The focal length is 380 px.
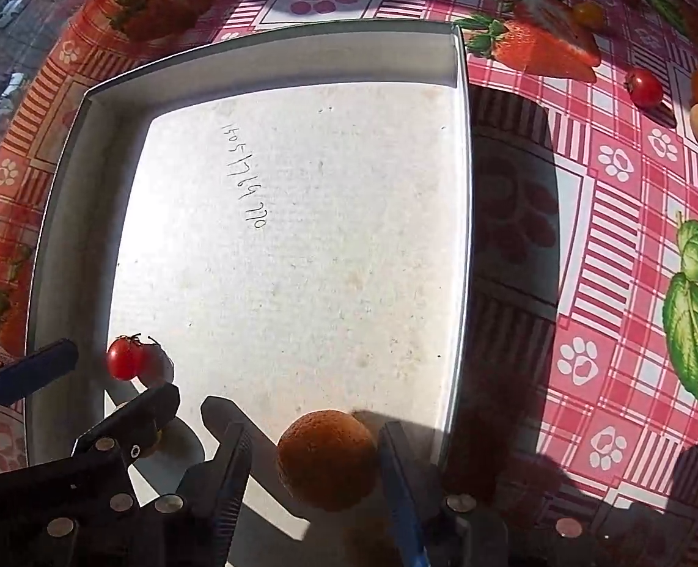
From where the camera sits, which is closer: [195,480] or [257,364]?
[195,480]

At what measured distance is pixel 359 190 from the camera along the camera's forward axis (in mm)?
153

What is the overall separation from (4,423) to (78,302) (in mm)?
127

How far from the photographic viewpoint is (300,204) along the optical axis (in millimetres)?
157

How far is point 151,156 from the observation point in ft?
0.597

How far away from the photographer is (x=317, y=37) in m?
0.142

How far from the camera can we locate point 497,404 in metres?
0.131

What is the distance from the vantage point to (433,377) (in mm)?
136

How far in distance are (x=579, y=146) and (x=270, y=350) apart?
0.166 metres

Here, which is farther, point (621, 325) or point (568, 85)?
point (568, 85)

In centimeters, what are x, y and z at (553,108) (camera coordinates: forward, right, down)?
(14.6, 9.7, -8.6)

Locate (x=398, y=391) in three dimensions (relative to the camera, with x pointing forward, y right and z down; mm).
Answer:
(137, 19, 40)

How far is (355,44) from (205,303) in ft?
0.443

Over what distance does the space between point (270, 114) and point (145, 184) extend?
78mm

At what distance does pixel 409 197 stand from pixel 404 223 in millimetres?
11

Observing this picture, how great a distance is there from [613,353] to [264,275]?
150mm

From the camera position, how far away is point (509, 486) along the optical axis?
12.4 cm

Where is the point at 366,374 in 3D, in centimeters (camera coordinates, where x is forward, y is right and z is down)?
(14.0, 0.7, 3.5)

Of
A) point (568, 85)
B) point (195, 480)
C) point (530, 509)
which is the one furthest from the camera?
point (568, 85)

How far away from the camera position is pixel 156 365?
16.0cm

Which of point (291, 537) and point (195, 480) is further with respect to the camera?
point (291, 537)

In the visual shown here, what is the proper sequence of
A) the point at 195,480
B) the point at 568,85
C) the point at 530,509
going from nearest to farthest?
the point at 195,480
the point at 530,509
the point at 568,85

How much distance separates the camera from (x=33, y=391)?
5.17 inches
